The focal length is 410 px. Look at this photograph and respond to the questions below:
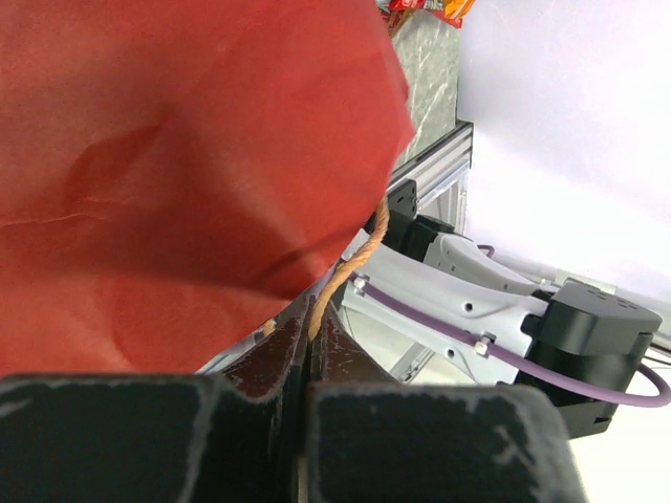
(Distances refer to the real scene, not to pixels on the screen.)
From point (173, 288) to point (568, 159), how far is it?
0.702 metres

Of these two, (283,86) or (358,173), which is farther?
(358,173)

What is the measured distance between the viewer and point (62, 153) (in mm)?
112

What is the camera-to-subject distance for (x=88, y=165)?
0.384 ft

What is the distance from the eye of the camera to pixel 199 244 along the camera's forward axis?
143 mm

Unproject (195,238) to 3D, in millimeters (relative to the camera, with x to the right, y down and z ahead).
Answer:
(-48, -6, 142)

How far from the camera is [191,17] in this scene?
5.21 inches

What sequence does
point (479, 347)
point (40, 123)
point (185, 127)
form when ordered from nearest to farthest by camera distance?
point (40, 123) → point (185, 127) → point (479, 347)

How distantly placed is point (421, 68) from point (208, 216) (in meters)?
0.531

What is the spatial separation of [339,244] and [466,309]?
5.70 inches

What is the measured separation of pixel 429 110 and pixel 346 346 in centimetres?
60.4

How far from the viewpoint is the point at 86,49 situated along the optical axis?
0.114 metres

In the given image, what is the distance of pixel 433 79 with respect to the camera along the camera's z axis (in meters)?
0.609

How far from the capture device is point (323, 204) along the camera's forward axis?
168mm

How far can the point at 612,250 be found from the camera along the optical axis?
2.304 ft

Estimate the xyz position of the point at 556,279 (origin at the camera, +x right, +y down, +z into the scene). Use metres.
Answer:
(0.442, 0.050, 0.812)

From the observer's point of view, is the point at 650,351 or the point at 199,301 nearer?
the point at 199,301
